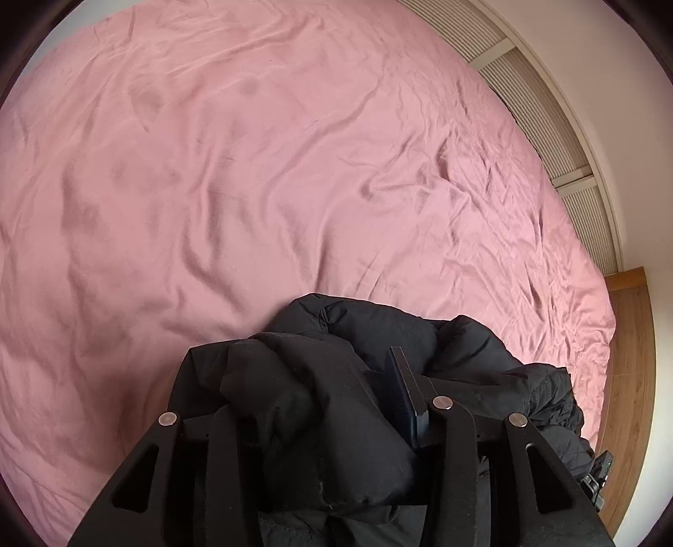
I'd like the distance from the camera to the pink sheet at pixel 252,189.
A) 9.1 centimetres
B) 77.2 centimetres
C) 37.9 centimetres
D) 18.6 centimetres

D

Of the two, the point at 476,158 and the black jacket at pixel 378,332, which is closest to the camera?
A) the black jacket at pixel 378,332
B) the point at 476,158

A

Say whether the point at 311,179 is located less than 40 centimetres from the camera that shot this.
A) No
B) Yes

B

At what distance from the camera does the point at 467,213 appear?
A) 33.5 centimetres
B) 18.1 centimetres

A

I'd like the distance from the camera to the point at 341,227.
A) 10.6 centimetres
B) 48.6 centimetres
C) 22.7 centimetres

C

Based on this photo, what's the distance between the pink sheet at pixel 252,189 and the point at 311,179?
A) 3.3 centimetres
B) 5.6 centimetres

B

